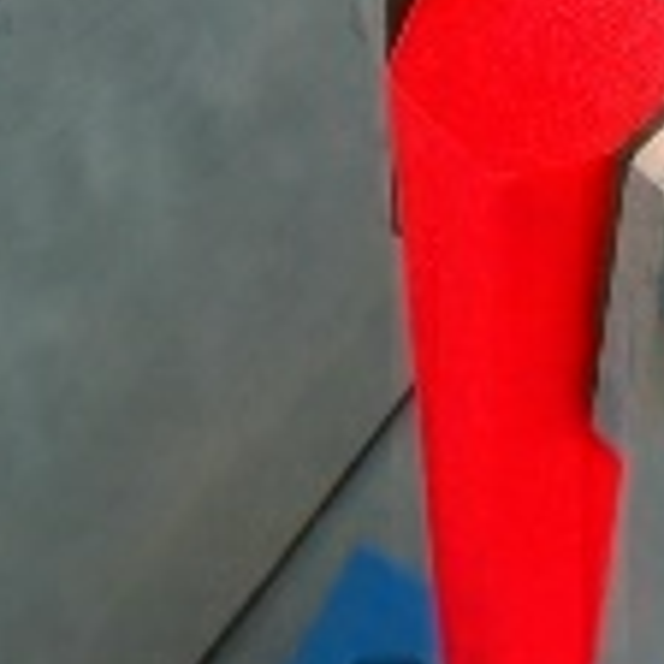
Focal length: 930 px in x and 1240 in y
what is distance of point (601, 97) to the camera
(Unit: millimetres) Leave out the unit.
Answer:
118
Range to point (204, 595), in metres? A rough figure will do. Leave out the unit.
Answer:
0.40
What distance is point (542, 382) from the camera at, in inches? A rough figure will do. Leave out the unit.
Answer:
5
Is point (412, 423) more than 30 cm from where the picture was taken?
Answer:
Yes
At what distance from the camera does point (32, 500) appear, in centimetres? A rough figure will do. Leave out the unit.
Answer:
37
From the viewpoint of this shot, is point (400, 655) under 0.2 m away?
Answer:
No
